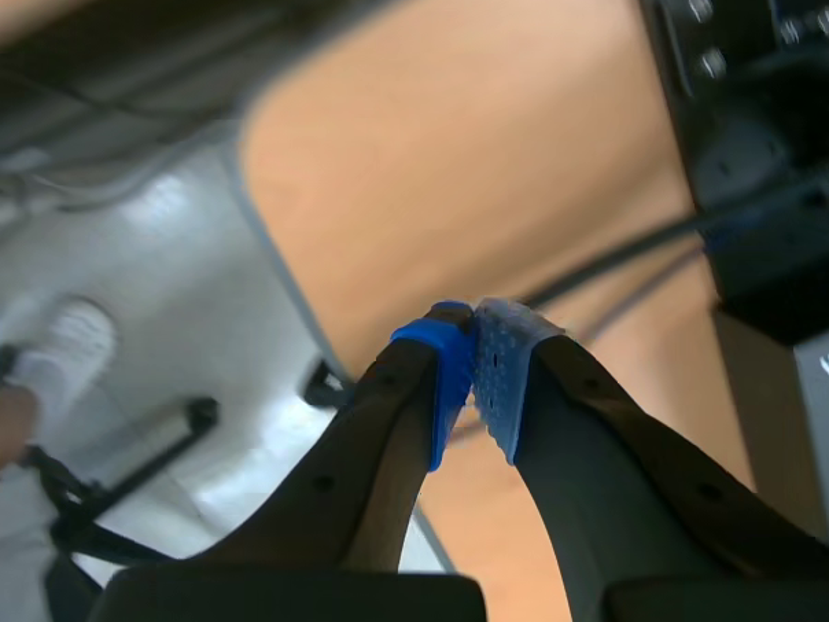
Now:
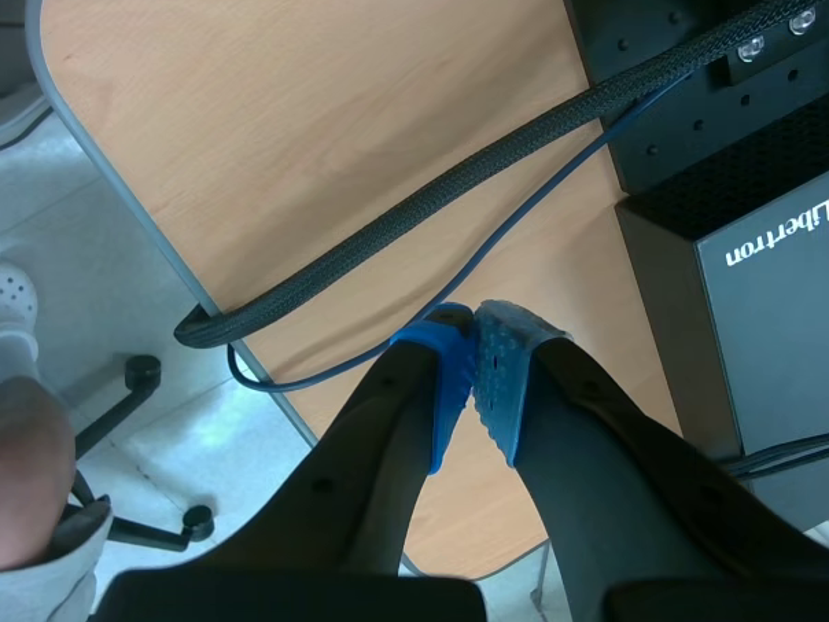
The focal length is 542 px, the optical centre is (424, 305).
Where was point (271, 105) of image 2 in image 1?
[414, 206]
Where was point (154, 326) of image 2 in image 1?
[227, 374]
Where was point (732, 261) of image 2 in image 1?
[828, 368]
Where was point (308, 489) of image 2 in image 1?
on the gripper
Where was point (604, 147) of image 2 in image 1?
[702, 256]
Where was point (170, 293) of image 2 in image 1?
[244, 340]
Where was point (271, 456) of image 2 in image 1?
hidden
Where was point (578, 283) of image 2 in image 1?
[669, 375]
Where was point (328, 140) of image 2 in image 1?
[459, 238]
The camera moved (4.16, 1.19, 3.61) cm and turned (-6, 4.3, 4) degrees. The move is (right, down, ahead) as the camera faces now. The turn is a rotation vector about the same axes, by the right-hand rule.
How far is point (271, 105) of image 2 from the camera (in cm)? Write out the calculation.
In image 1: (414, 206)
Lens distortion: small
Without the rotation = (414, 206) rotated by (6, -4.3, -4) degrees = (363, 148)
Shift in x = 363 - 271 = 92 px
Pixels from centre = 363 - 424 = -61 px
Depth = (focal length * move right - pixels from centre * move ahead) / shift = (542 * 4.16 - (-61) * 3.61) / 92 = (2254.72 - (-220.21)) / 92 = 2474.93 / 92 = 26.9 cm
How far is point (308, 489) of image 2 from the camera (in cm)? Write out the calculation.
In image 1: it moves with the camera, so can't triangulate
Estimated depth ≈ 6.8 cm
